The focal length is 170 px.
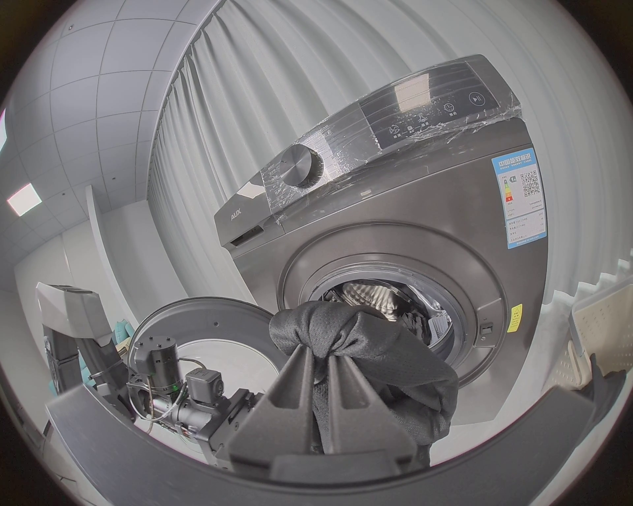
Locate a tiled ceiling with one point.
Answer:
(99, 86)

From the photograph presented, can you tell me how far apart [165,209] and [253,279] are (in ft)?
10.026

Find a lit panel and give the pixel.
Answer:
[25,199]

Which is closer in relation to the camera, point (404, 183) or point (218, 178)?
point (404, 183)

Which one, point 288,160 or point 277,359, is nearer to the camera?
point 288,160

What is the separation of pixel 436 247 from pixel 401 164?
0.115m

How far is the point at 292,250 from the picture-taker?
307 mm

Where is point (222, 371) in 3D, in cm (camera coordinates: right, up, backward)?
(-21.0, -26.3, -30.1)

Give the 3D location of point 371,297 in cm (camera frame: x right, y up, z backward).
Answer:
(20.4, -17.3, -61.9)

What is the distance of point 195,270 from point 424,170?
2814 millimetres

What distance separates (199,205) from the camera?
1.417m

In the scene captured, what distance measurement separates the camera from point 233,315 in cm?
32.2

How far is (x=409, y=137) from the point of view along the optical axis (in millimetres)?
152

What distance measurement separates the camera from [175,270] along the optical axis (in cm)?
301.0

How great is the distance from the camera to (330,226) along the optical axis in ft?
0.824

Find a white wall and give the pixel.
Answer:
(129, 254)

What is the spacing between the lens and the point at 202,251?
176.8 cm

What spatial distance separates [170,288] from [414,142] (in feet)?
14.312

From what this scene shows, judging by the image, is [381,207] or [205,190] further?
[205,190]

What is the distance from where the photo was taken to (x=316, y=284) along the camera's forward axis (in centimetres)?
31.5
